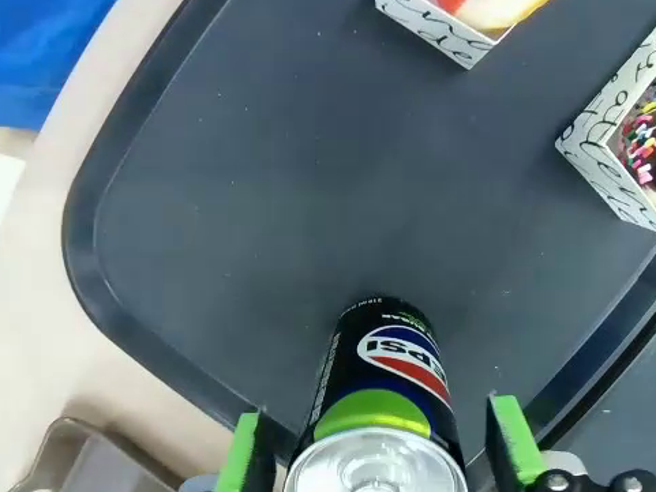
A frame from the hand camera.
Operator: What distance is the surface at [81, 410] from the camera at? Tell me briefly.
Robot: Somewhere near 262 mm.
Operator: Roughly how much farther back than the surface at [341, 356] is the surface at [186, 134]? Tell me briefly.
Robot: I'd say 60 mm.
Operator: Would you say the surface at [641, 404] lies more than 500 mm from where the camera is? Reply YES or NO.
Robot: NO.
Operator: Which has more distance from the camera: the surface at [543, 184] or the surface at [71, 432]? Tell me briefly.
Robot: My answer is the surface at [71, 432].
